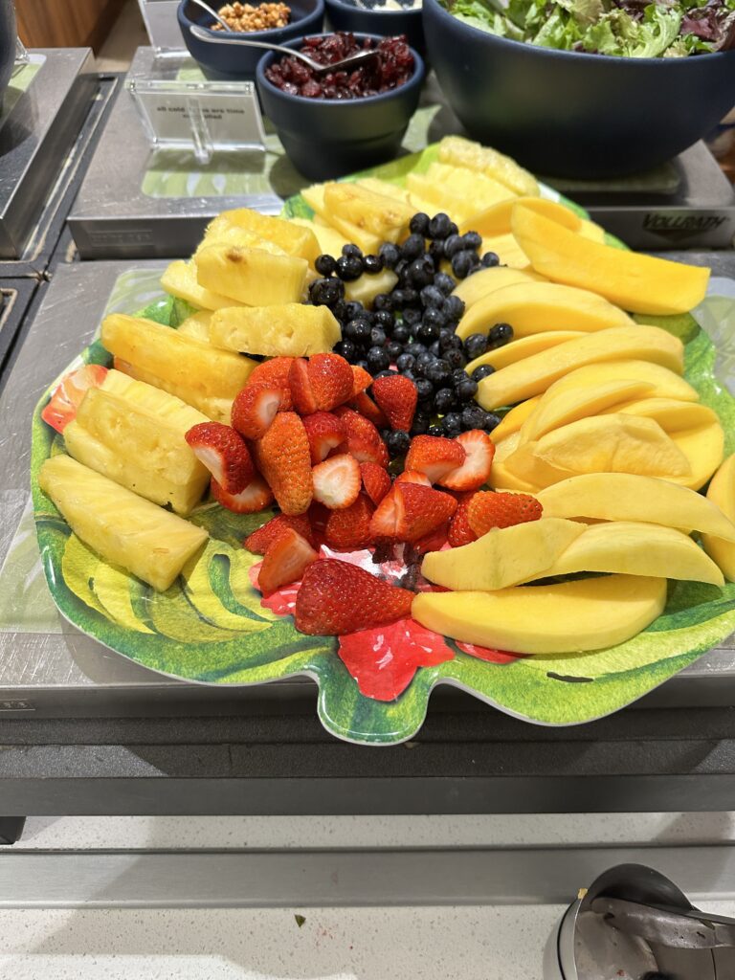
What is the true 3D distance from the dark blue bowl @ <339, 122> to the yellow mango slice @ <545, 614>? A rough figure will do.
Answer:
roughly 38 centimeters
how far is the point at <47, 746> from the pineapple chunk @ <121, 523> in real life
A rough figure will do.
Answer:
roughly 12 centimeters
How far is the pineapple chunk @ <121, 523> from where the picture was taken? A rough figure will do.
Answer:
roughly 35 centimeters
